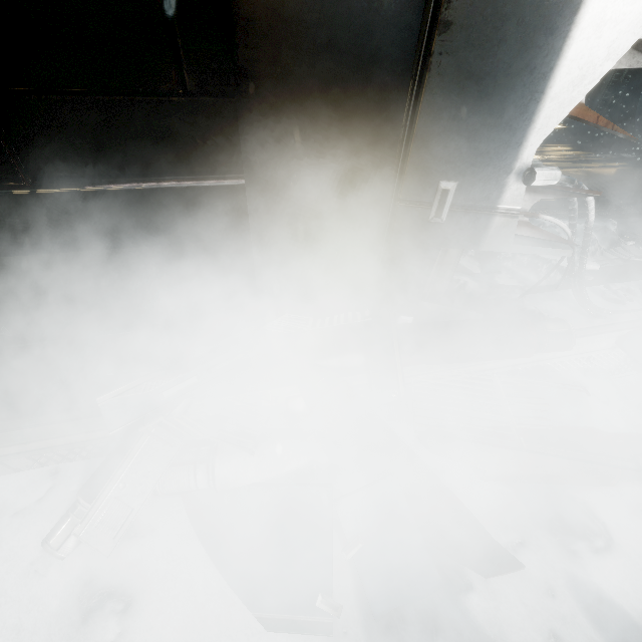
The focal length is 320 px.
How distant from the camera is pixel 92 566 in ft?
5.56

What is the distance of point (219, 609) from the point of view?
1.64 metres

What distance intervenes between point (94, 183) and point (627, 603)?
348 centimetres

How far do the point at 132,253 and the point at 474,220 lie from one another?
2.18 metres

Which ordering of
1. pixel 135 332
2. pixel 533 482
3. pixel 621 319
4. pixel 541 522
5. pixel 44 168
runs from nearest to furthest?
pixel 44 168 < pixel 541 522 < pixel 533 482 < pixel 135 332 < pixel 621 319

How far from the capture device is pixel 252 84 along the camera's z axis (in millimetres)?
1781

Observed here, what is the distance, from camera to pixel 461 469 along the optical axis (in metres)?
2.11

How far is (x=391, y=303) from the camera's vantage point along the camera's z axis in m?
2.59

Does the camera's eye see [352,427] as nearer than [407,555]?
No

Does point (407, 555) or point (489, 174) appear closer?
point (407, 555)

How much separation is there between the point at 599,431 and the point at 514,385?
0.54m

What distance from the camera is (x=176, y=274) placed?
7.16 feet

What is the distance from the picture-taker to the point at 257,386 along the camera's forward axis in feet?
7.47

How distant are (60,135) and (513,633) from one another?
3209 millimetres

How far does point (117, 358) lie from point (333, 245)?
1.79 m

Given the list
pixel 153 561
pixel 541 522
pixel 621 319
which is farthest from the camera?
pixel 621 319

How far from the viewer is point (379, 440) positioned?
2025 mm

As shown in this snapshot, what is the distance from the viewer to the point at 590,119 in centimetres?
171

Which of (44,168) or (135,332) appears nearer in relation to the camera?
(44,168)

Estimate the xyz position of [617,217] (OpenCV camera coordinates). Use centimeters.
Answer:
(533, -187, 577)

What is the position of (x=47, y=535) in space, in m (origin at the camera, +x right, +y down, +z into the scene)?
(-1.50, 1.17, 1.76)

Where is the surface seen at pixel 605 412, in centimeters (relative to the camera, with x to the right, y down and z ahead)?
(226, 73, 255)

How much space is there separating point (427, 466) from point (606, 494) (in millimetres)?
1149
